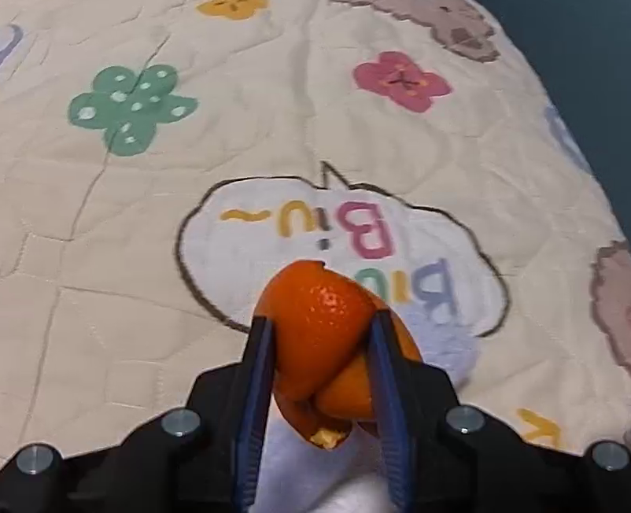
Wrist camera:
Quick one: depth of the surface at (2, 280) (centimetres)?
23.6 cm
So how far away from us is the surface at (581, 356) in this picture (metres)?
0.269 m
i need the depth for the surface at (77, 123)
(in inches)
12.1 in
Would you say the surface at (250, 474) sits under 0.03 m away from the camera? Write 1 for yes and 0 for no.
0
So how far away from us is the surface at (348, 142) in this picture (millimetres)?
342 mm
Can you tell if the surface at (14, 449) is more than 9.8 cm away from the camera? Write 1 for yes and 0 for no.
1
